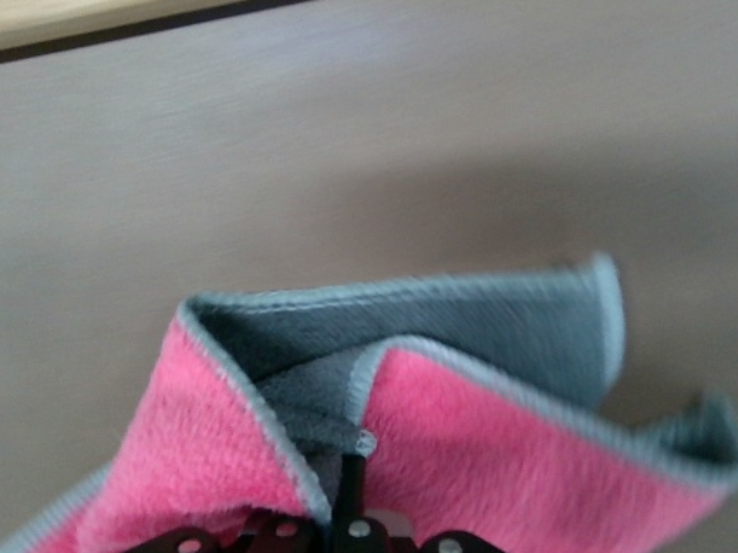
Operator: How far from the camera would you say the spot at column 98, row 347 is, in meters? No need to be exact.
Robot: 0.16 m
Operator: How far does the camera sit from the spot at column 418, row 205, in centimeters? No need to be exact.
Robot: 14 cm
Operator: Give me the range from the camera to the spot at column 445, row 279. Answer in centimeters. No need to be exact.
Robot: 14 cm
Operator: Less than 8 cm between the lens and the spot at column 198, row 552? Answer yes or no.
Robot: no
